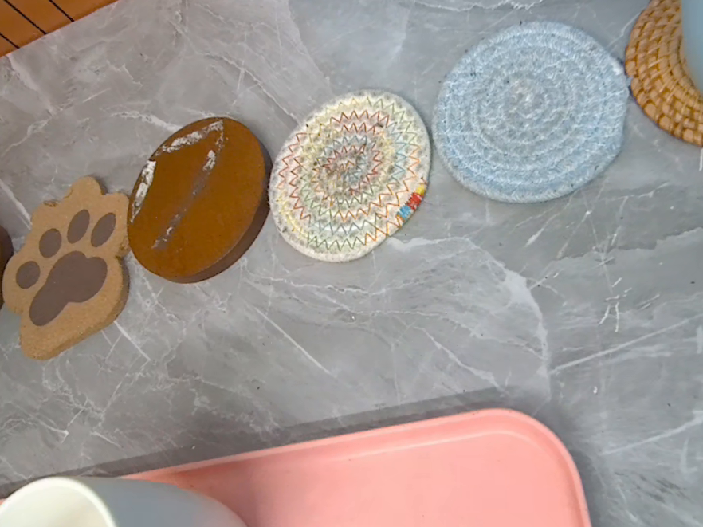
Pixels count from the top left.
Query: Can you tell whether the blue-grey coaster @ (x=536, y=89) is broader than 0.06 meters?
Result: yep
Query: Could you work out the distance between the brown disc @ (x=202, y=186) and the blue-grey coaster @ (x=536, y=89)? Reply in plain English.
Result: Roughly 0.217 meters in a straight line.
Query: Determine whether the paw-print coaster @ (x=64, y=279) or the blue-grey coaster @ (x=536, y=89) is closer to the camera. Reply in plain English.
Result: The blue-grey coaster is in front.
